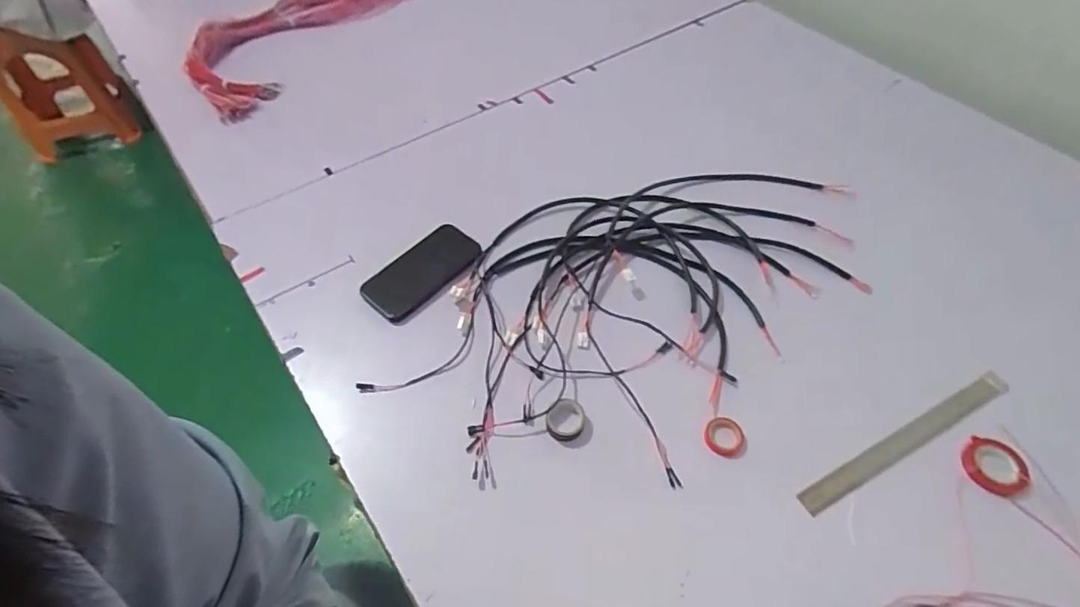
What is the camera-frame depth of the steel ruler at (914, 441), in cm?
61.8
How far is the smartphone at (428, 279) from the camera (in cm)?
73.5
